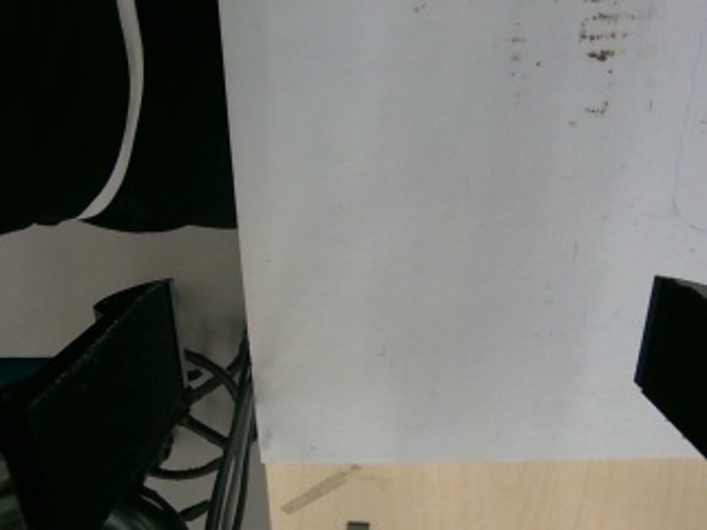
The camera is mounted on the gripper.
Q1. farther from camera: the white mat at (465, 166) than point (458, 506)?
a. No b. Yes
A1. a

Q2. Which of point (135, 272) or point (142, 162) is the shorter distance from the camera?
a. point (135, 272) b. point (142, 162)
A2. b

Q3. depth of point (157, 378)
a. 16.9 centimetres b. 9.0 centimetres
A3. b

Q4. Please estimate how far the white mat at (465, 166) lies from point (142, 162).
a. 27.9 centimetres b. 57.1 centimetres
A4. a

